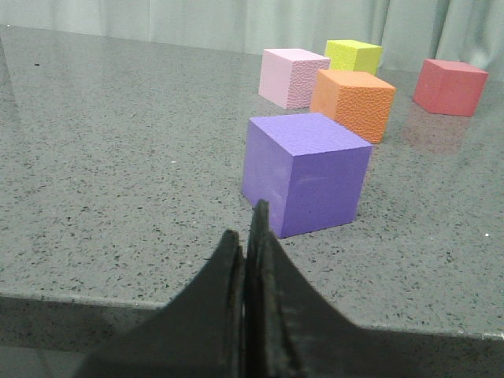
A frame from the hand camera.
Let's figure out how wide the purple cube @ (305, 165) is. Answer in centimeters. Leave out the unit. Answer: 8.1
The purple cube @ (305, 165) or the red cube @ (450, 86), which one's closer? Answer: purple cube
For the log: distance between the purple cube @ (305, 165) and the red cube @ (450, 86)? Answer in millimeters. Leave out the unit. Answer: 376
